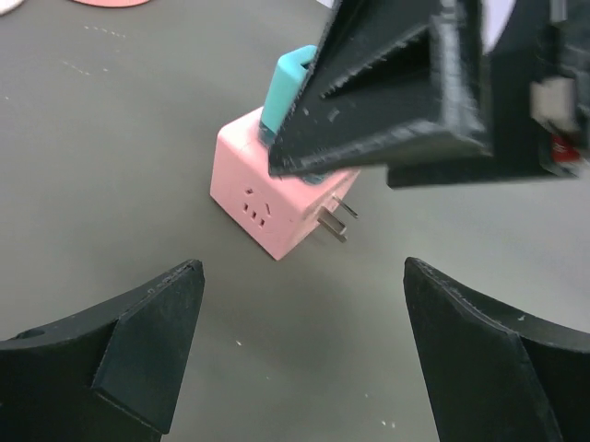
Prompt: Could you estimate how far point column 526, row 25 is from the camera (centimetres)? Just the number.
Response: 15.0

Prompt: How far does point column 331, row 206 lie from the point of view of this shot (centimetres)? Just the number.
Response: 22.0

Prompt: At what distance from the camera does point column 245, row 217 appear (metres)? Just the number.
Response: 0.203

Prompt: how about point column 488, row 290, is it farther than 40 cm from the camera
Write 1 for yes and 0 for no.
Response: 0

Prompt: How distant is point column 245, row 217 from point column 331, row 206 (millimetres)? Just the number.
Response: 53

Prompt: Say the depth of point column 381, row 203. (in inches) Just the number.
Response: 10.2

